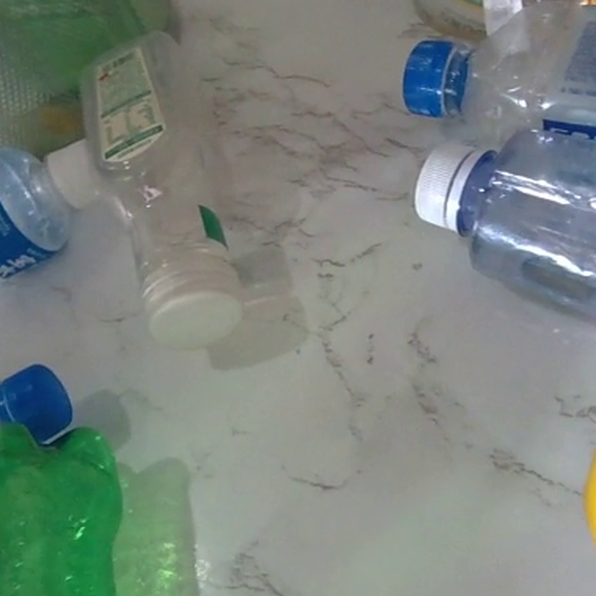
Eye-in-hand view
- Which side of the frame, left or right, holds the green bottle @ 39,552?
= left
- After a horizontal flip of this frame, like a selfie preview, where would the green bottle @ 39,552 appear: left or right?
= right
